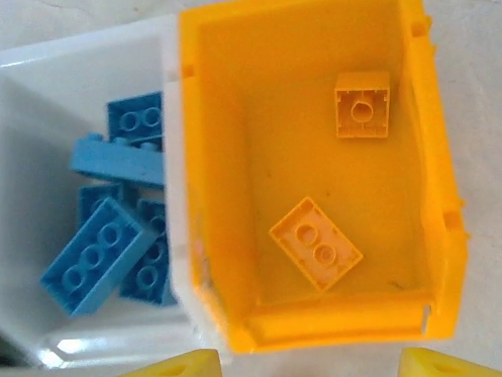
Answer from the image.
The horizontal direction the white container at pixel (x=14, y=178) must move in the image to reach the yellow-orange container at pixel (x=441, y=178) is right.
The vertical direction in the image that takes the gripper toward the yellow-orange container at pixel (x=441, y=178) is up.
